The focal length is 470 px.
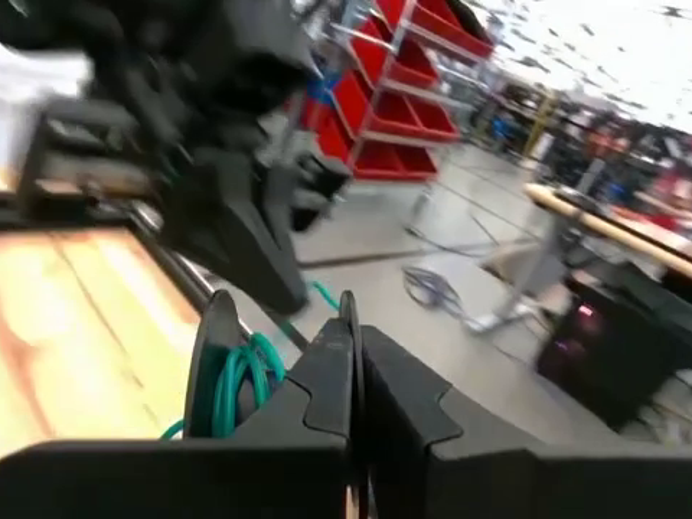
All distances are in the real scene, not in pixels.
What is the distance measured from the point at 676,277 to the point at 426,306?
3.494ft

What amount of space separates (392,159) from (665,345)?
6.599 ft

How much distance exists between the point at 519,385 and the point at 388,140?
1765 millimetres

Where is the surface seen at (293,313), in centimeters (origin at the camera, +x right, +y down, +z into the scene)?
(-2.4, 2.5, 21.1)

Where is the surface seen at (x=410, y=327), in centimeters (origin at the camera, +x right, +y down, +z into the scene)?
(29.8, 32.3, 222.9)

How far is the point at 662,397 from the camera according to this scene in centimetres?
224.9

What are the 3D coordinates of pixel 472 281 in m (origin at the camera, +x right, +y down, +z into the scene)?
(0.788, 0.141, 3.008)

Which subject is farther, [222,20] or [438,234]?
[438,234]

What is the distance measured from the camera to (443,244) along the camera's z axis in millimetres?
3416

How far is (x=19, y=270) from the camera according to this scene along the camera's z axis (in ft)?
1.49

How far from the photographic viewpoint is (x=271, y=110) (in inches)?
10.09

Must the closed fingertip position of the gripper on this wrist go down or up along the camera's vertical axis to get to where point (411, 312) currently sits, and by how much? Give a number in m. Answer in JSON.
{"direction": "down", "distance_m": 0.244}

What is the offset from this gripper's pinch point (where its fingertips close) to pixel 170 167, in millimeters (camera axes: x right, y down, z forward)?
(-82, -61, 98)

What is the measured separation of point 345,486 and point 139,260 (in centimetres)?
57.2

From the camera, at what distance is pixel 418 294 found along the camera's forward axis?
257.3 cm

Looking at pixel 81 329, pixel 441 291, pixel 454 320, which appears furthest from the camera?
pixel 441 291

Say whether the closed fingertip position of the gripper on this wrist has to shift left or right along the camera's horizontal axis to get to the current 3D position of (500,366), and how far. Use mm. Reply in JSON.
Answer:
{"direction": "right", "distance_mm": 712}

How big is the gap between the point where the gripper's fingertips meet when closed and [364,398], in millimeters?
22

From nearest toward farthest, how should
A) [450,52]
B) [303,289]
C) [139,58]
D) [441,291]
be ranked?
[303,289] < [139,58] < [441,291] < [450,52]

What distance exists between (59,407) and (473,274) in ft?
9.73

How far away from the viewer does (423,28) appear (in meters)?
2.76

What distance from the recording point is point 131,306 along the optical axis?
473mm

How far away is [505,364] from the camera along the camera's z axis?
2.25m

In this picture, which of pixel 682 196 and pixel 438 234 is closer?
pixel 682 196

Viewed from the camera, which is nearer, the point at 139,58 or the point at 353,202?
the point at 139,58

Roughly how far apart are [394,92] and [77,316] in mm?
2840

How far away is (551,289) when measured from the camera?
2.98m
